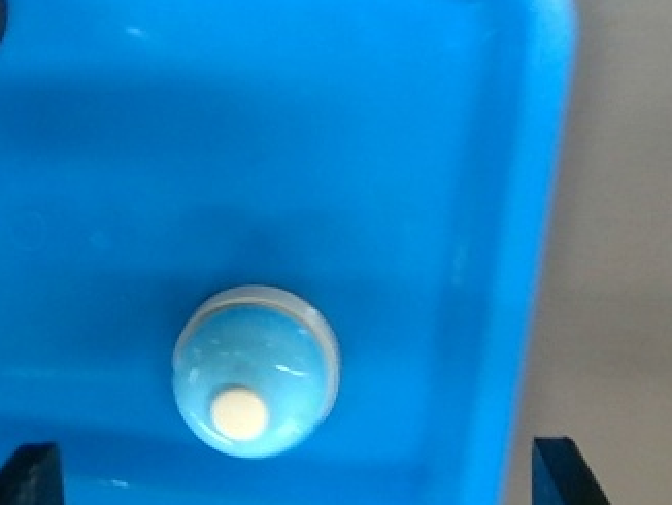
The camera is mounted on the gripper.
**What does the bell measure across, in mm?**
62 millimetres

**Distance of the bell from the lens, in mm?**
286 millimetres

